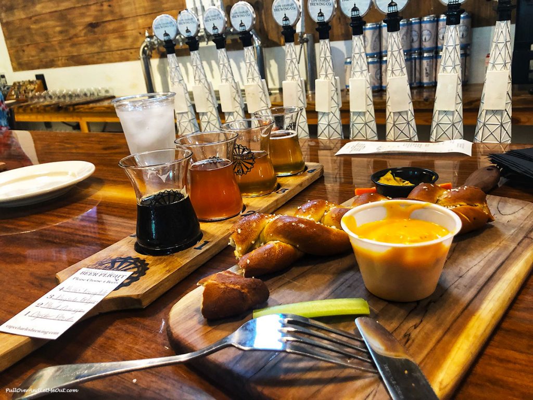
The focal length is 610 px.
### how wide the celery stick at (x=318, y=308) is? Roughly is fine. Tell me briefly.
Maybe 12 millimeters.

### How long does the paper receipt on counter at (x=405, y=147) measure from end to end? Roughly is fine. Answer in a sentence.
I'd guess 179 millimeters.

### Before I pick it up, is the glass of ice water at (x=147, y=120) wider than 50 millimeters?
yes

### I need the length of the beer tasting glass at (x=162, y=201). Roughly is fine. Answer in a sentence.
It measures roughly 97 millimeters.

